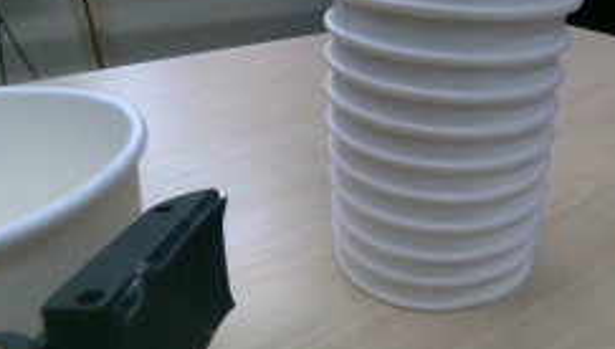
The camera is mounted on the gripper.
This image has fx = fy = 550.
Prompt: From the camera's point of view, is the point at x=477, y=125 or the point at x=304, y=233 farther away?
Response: When the point at x=304, y=233 and the point at x=477, y=125 are compared by camera distance, the farther is the point at x=304, y=233.

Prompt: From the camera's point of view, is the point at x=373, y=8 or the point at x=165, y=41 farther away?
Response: When the point at x=165, y=41 and the point at x=373, y=8 are compared by camera distance, the farther is the point at x=165, y=41.

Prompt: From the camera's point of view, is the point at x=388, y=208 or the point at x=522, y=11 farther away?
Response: When the point at x=522, y=11 and the point at x=388, y=208 are compared by camera distance, the farther is the point at x=388, y=208.

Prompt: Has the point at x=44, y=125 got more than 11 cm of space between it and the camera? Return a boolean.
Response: true

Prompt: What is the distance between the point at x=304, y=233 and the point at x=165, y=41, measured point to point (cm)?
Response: A straight line from the point at x=304, y=233 to the point at x=165, y=41 would be 150.9 cm long.

